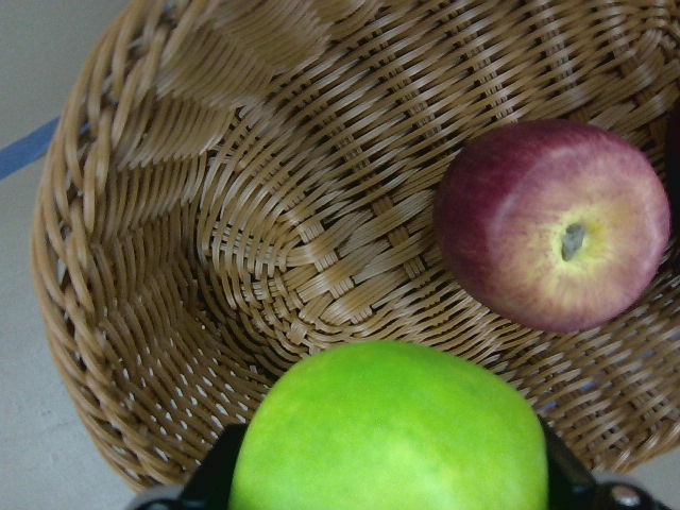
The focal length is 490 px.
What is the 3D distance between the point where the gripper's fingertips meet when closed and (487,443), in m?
0.04

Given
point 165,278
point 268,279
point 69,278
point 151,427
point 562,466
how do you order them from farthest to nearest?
point 268,279
point 165,278
point 151,427
point 69,278
point 562,466

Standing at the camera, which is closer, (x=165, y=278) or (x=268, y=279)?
(x=165, y=278)

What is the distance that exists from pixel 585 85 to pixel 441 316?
122 millimetres

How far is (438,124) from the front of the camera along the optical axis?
0.21 meters

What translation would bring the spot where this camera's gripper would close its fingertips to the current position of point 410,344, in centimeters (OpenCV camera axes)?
(1.1, -2.8, 0.2)

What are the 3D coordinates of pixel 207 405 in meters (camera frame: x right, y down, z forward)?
(-0.056, 0.062, 0.205)

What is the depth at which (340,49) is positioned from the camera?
199mm

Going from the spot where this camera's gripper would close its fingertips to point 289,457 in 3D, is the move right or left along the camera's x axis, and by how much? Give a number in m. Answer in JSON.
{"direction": "left", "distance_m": 0.025}

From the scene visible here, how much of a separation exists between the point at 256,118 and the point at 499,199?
10.3cm

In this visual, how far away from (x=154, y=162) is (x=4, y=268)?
0.10m

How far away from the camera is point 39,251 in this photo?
0.15 metres

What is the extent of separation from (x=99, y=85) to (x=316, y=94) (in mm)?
89

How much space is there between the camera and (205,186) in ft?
0.68

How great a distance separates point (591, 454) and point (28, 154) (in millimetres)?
270

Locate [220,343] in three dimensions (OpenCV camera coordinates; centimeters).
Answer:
(-5.6, 4.1, 22.7)

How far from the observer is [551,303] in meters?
0.16

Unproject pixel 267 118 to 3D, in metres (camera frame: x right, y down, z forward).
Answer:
(-0.031, -0.056, 0.202)

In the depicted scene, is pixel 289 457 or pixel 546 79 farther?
pixel 546 79

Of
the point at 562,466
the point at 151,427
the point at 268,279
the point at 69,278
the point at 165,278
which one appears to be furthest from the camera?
the point at 268,279

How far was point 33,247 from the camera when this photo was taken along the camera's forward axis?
0.15m

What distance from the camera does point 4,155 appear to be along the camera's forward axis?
199 mm

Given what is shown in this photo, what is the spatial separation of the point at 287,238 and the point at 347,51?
8.2cm

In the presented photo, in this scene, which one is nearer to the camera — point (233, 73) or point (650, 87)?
point (233, 73)

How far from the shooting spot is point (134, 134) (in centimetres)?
15.1

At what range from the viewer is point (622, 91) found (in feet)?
0.72

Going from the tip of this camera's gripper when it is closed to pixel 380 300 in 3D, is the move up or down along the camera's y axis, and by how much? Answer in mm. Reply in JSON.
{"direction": "up", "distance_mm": 37}
